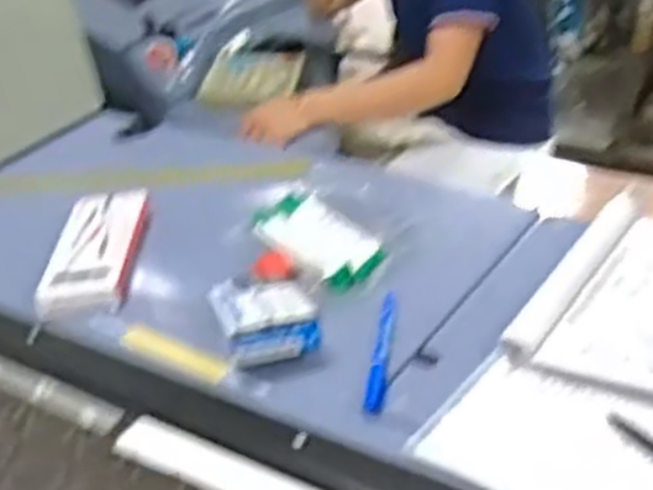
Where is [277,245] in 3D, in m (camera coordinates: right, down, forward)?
(-0.046, 0.000, 0.892)

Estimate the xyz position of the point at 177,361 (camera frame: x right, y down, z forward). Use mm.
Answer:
(-116, 90, 744)

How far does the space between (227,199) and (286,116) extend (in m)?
0.569

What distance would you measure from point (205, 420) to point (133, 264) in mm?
226

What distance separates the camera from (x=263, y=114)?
1.515m

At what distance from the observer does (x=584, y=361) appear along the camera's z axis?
26.69 inches

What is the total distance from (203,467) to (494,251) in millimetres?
321

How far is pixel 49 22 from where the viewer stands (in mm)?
1117

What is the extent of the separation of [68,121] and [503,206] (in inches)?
21.81

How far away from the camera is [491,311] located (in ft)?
2.471

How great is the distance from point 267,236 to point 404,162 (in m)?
0.702

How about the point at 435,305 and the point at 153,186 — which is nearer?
the point at 435,305

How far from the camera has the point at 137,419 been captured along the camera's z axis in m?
0.691

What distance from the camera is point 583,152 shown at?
2.286 metres

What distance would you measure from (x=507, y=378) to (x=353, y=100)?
0.902 m

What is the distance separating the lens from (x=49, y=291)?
0.813m

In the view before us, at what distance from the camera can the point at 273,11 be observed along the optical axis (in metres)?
1.886

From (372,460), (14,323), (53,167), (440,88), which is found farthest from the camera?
(440,88)

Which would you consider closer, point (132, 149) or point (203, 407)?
point (203, 407)

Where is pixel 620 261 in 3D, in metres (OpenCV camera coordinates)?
(0.234, 0.013, 0.767)

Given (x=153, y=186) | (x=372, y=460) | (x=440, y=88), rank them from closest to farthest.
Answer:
1. (x=372, y=460)
2. (x=153, y=186)
3. (x=440, y=88)

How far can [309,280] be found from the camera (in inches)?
32.96

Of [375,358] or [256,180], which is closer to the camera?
[375,358]
